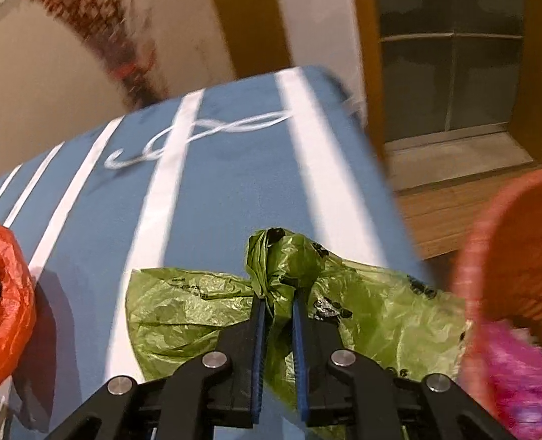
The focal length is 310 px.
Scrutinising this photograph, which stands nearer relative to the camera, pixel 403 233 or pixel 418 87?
pixel 403 233

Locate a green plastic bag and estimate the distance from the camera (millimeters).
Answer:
(331, 297), 117 millimeters

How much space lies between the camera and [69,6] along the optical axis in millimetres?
332

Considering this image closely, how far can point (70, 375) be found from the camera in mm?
146

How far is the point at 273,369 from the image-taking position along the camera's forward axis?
10.8 centimetres

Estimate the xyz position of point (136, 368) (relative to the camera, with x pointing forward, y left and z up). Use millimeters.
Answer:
(144, 75, -81)

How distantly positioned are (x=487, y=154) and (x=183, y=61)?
1.407 m

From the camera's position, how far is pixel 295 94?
32.2 cm

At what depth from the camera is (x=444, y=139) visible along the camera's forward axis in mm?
1344

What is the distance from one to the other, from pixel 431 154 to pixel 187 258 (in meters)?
1.440

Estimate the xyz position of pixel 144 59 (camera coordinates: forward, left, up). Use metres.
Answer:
(0.456, 0.222, 0.281)

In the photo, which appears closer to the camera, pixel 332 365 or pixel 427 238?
pixel 332 365

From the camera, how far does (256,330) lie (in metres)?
0.093

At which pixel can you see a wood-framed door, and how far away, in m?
(455, 22), 0.920 m

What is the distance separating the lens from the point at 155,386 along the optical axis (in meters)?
0.071

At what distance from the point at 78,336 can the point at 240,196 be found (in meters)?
0.153

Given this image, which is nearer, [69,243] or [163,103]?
[69,243]

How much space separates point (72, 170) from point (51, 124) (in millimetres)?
745

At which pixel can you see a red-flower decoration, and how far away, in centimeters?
(80, 7), 34.3 centimeters

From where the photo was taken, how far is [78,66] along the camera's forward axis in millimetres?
714
